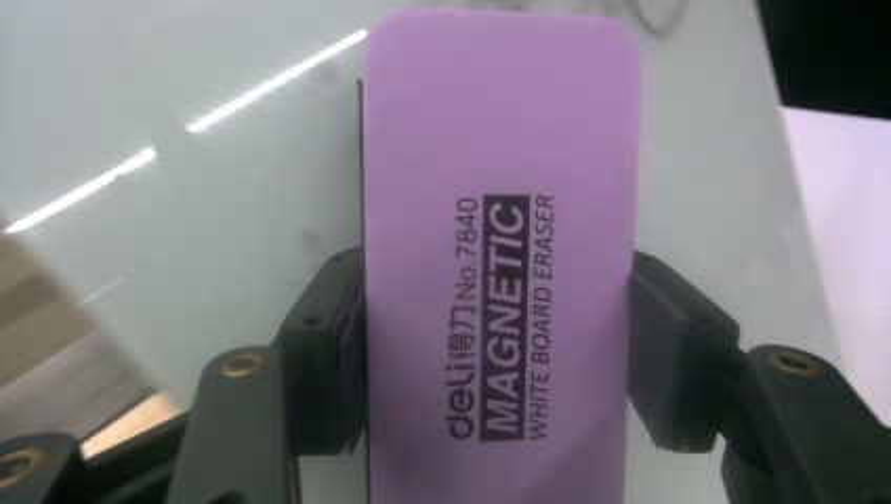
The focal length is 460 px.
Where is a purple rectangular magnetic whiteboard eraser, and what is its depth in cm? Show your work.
Location: (503, 93)
Edge pixels: (366, 257), (631, 257)
Size in pixels = 631 - 366 = 265 px
Actual size ≈ 4.9 cm
Distance = focal length * actual size / size in pixels = 460 * 4.9 / 265 = 8.5 cm
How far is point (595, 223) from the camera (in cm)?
8.4
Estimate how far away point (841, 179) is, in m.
0.352
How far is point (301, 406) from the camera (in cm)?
7.2
